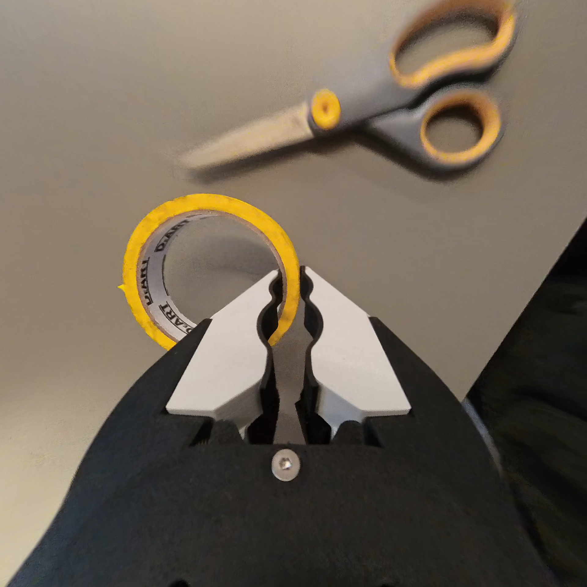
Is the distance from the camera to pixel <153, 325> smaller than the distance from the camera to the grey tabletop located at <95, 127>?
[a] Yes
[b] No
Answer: a
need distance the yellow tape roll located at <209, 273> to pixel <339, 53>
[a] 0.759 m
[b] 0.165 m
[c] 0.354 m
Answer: b
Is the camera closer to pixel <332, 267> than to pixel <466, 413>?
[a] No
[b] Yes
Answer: a
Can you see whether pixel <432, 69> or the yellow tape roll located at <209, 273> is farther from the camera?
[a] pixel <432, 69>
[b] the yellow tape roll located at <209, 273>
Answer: b
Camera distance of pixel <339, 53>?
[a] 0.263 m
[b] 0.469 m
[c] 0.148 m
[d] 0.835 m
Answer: c
